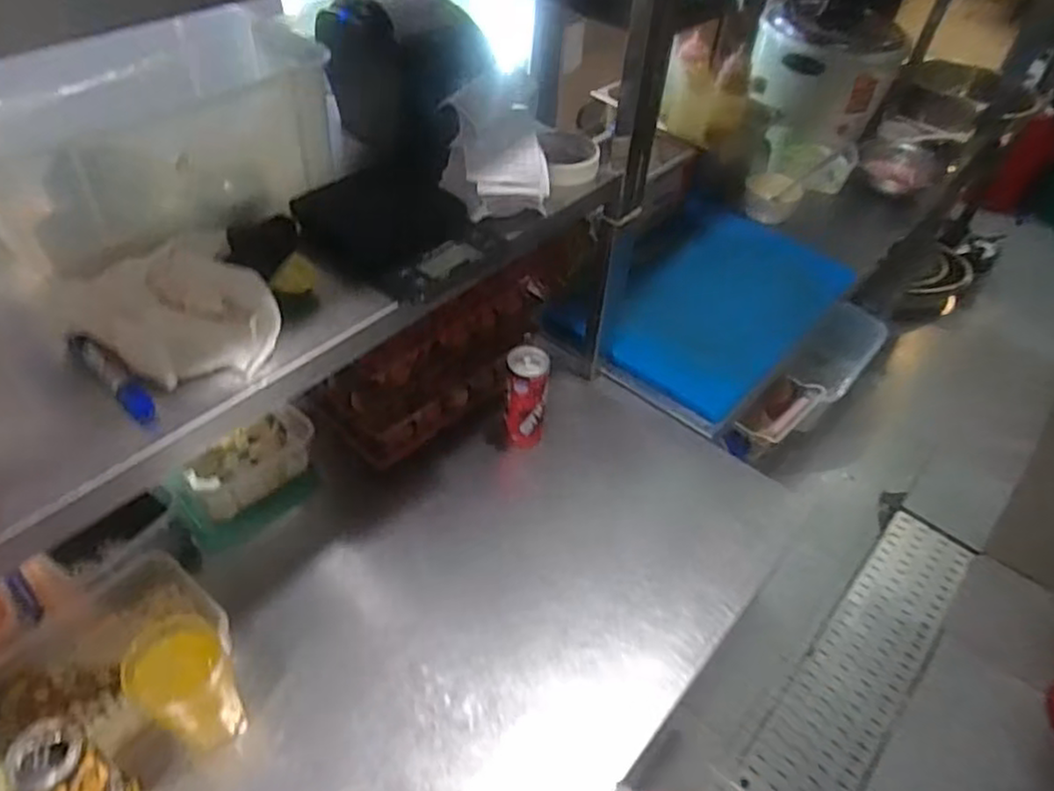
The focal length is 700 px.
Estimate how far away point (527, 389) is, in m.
0.923
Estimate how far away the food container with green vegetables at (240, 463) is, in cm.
90.1
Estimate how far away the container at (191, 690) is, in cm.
66.4
